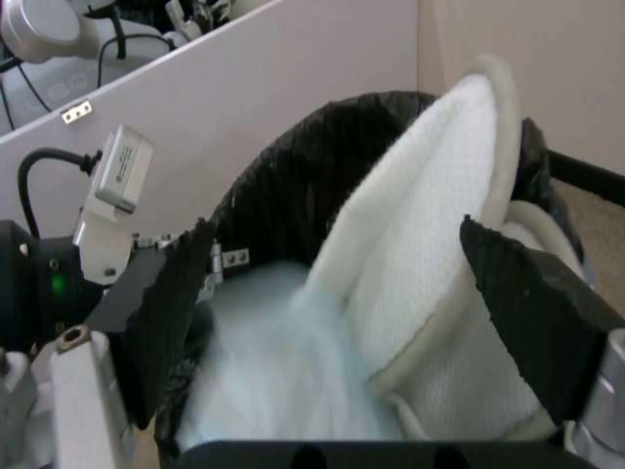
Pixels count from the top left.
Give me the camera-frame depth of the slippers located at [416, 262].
6.2in
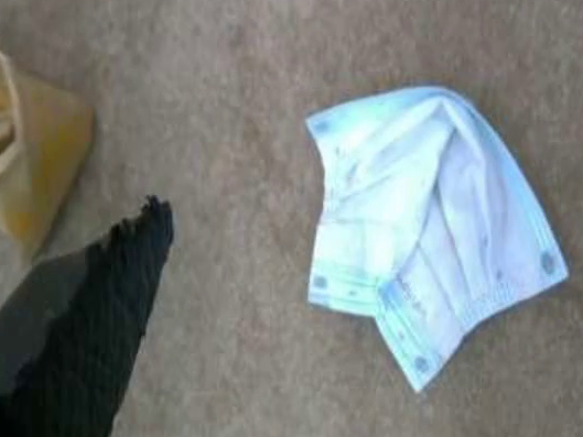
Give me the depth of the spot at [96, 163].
15.2in
